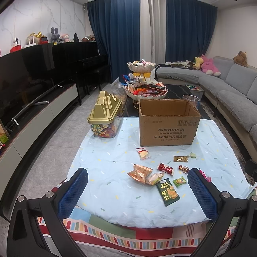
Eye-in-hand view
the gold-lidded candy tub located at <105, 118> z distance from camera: 51 centimetres.
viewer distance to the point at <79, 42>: 170 centimetres.
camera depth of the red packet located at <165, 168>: 39 centimetres.
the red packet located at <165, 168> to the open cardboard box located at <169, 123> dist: 16 centimetres.
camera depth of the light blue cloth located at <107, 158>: 47 centimetres.
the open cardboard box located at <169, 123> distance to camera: 43 centimetres.
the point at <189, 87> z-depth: 173 centimetres.
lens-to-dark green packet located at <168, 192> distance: 32 centimetres.
